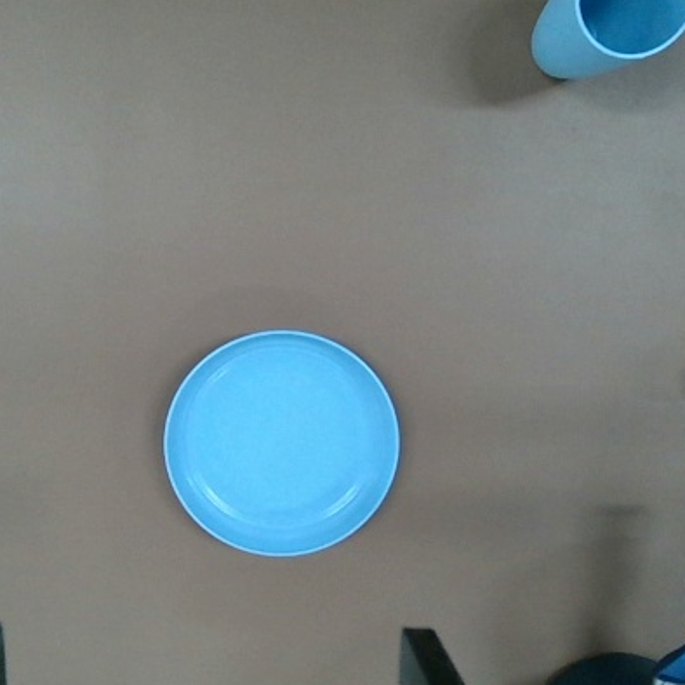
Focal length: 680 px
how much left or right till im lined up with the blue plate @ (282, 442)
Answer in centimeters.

4.0 cm to the right.

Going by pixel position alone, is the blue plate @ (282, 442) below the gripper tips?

No.

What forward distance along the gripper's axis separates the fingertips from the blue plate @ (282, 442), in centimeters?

Roughly 42.2 cm.

